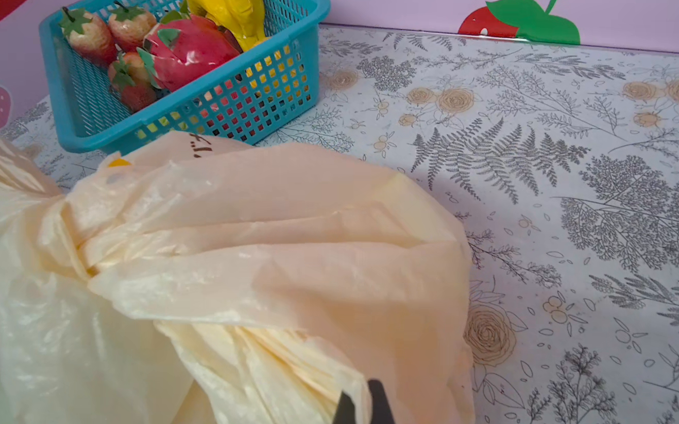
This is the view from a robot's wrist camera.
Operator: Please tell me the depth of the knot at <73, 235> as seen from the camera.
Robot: 6.3 in
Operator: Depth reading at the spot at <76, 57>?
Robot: 18.1 in
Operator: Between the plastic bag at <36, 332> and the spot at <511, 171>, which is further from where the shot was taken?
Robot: the spot at <511, 171>
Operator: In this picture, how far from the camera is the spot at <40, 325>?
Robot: 5.8 in
